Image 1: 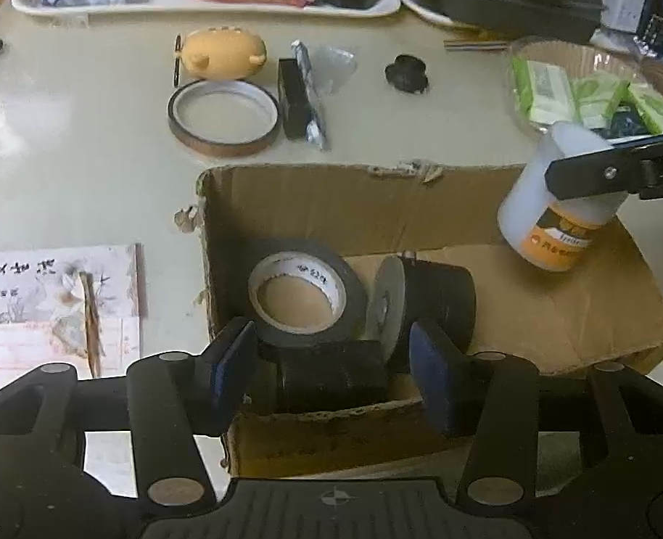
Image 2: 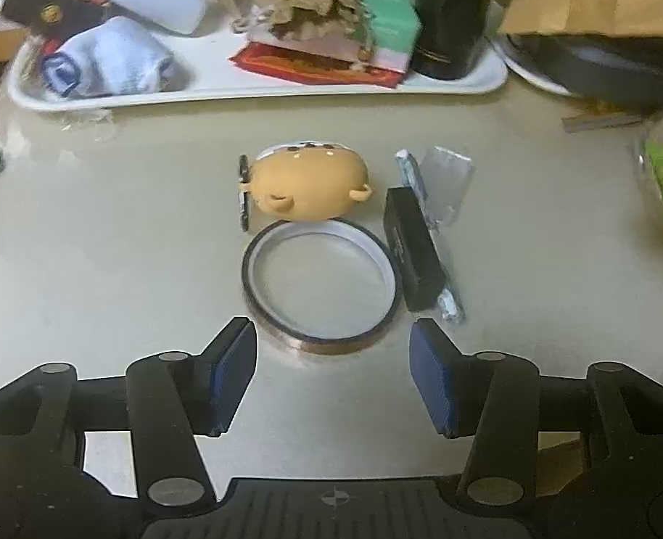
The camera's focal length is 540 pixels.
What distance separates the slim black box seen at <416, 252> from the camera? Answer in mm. Approximately 291 millimeters.
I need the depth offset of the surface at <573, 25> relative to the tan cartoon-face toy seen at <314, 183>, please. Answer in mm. About 86 millimeters.
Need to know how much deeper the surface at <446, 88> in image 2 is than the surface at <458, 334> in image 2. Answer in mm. 116 millimeters, approximately.
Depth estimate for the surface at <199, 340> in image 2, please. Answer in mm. That's 272 millimeters.
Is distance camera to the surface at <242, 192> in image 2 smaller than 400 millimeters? Yes.
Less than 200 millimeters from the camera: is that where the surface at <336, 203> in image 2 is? No.
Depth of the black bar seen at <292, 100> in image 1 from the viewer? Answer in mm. Somewhere near 379 millimeters.
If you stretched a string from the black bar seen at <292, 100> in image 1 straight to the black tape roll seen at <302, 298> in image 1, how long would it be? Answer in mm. About 159 millimeters apart.
